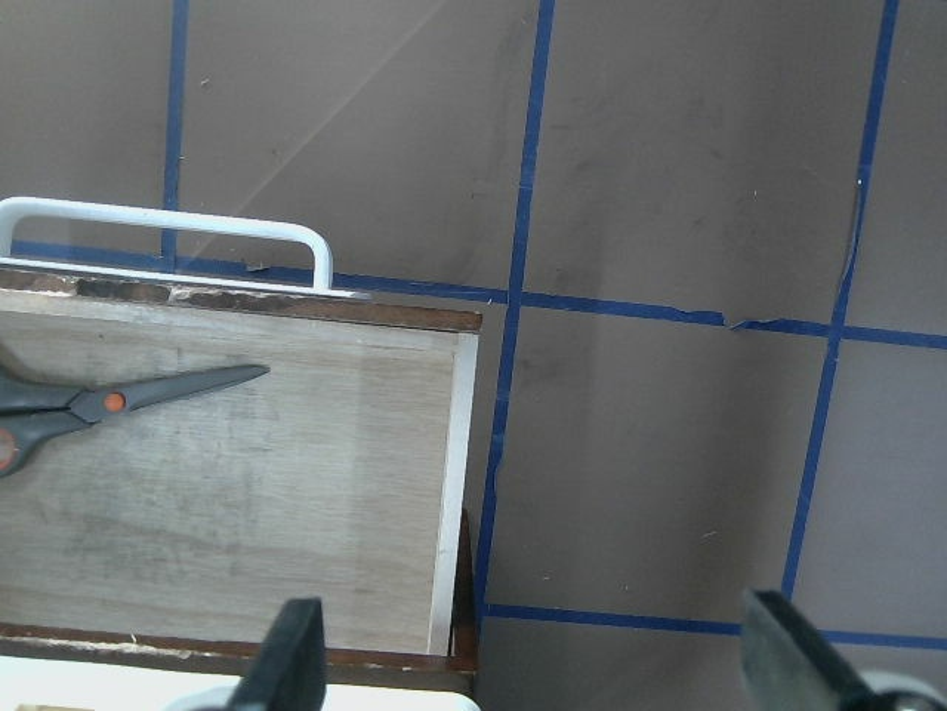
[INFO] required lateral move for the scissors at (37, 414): Left
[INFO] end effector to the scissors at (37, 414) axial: 195 millimetres
